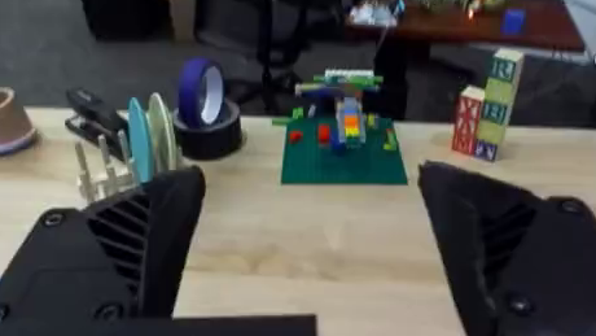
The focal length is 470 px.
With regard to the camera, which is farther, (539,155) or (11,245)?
(539,155)

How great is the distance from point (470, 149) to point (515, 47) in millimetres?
824

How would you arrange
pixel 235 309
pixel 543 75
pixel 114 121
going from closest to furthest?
pixel 235 309
pixel 114 121
pixel 543 75

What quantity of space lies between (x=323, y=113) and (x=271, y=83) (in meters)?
1.70

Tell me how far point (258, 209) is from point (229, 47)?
1654mm

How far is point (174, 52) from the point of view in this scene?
321.2 centimetres

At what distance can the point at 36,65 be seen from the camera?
9.995ft

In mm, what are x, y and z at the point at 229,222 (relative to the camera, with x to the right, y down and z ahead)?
(-77, 61, 544)

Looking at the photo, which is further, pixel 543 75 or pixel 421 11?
pixel 543 75

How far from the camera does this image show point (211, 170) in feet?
2.04

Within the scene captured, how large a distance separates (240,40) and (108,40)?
1.80 meters

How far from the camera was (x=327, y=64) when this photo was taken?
2869 mm

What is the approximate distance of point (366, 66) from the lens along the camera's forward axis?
285.8 centimetres

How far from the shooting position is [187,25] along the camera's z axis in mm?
3196

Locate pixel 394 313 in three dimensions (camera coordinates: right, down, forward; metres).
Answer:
(0.088, 0.132, 0.441)

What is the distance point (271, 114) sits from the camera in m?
2.22

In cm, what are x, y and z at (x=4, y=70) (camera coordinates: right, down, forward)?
(-185.1, -61.6, 299.7)

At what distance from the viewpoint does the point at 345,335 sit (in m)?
0.42

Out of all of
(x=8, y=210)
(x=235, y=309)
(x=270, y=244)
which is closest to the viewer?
(x=235, y=309)

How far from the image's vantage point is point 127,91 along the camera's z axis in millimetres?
2741

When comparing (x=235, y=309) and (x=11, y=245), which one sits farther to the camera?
(x=11, y=245)

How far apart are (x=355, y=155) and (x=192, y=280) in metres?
0.28

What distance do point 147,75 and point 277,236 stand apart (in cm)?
262.7
